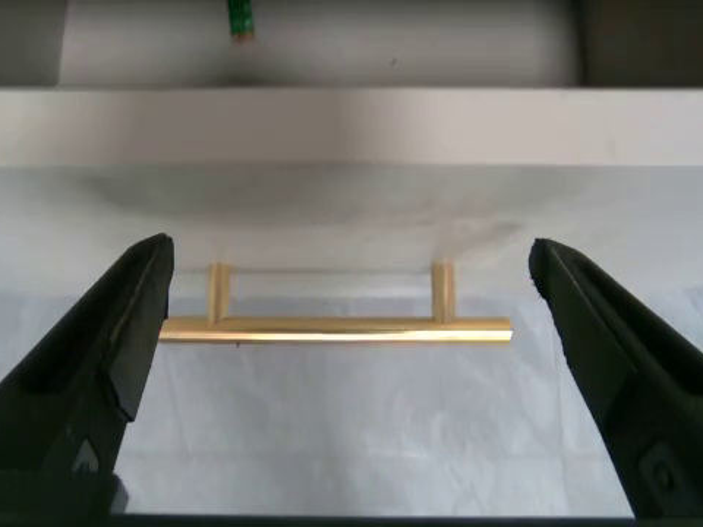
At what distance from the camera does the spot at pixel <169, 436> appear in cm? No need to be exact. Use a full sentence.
The camera sees the spot at pixel <169, 436> at a depth of 59 centimeters.
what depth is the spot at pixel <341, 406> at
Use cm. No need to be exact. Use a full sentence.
The camera is separated from the spot at pixel <341, 406> by 59 centimeters.
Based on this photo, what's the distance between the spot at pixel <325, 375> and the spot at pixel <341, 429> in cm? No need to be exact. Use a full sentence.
Going straight from the spot at pixel <325, 375> to the spot at pixel <341, 429> covers 7 centimeters.
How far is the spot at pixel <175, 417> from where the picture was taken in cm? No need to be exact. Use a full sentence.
Measured from the camera, the spot at pixel <175, 417> is 59 centimeters away.
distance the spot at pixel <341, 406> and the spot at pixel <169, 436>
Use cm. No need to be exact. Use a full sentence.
The vector from the spot at pixel <341, 406> to the spot at pixel <169, 436> has a length of 22 centimeters.
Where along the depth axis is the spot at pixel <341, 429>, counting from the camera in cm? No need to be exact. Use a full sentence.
Along the camera's viewing axis, the spot at pixel <341, 429> is 59 centimeters out.
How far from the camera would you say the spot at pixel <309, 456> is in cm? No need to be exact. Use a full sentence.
The distance between the lens and the spot at pixel <309, 456> is 58 centimeters.
